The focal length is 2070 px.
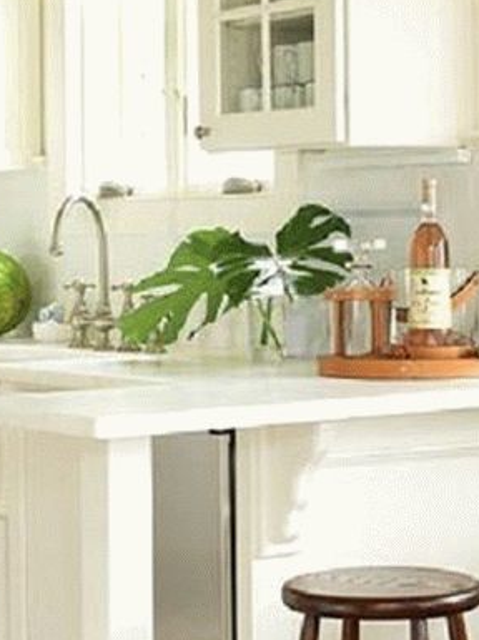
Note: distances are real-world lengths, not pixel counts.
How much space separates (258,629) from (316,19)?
1226 millimetres

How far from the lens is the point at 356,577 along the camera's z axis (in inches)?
135

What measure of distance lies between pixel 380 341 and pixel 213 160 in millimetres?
1159

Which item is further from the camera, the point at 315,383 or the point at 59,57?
the point at 59,57

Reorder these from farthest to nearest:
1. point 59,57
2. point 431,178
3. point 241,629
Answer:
point 59,57, point 431,178, point 241,629

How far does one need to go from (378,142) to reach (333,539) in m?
0.83

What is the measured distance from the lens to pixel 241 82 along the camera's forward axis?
14.1ft

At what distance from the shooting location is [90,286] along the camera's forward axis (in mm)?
5272

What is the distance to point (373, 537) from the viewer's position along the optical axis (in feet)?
12.4

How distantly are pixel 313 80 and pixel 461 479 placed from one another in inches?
33.1

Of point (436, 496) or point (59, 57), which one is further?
point (59, 57)

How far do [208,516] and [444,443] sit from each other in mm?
494

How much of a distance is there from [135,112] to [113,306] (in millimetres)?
504

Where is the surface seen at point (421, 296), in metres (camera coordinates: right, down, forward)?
(0.35, -0.04, 3.98)

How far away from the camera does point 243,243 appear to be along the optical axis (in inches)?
170

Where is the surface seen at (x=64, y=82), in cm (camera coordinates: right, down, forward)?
(-47, -64, 551)

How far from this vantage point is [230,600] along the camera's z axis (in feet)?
12.0

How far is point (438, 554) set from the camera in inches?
153

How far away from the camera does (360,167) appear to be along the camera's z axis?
452cm

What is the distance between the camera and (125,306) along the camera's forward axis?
5212mm

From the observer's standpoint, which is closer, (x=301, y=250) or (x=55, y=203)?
(x=301, y=250)

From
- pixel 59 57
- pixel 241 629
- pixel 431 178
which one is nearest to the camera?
pixel 241 629

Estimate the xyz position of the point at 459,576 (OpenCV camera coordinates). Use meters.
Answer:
(0.37, 0.42, 3.44)
